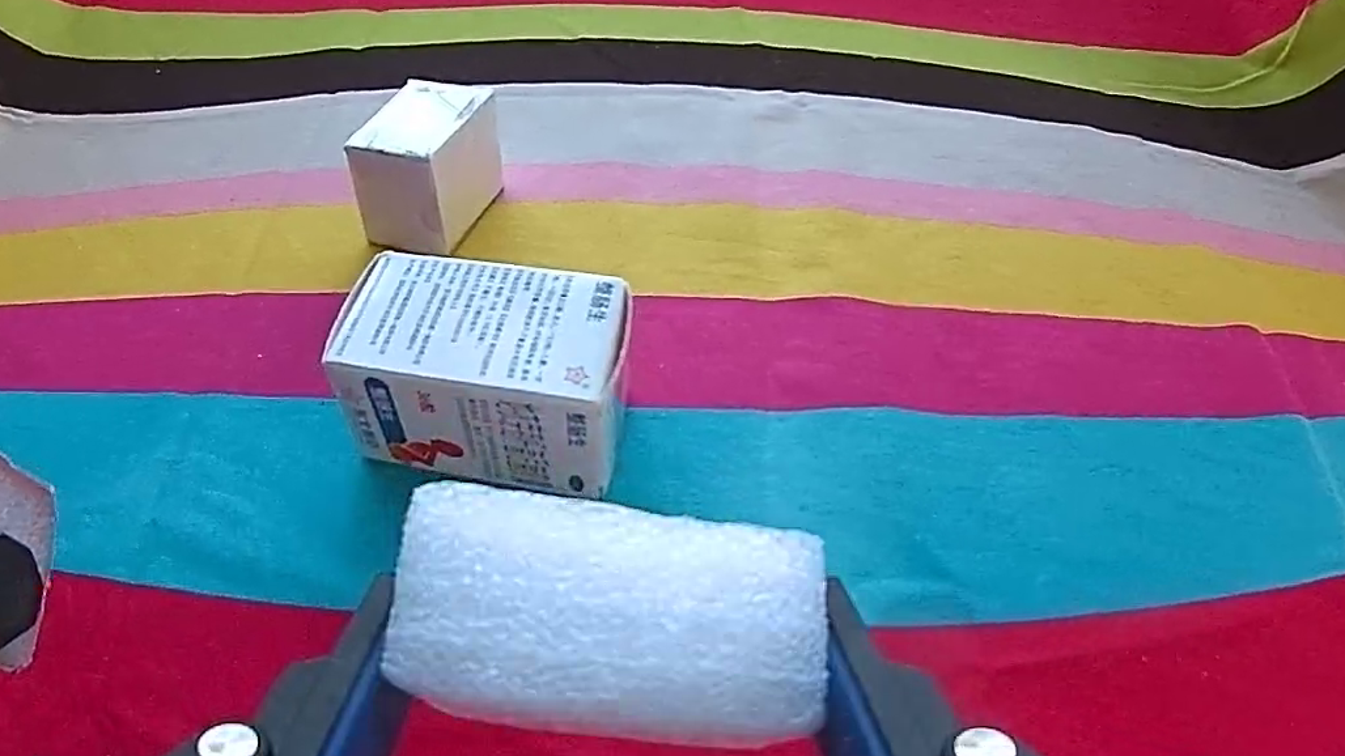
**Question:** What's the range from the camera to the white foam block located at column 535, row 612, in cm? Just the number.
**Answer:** 9.6

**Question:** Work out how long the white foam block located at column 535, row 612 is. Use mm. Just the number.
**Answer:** 55

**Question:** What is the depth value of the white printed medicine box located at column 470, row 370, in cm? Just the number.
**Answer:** 17.0

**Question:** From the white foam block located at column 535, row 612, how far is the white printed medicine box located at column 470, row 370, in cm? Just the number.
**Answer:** 8.3

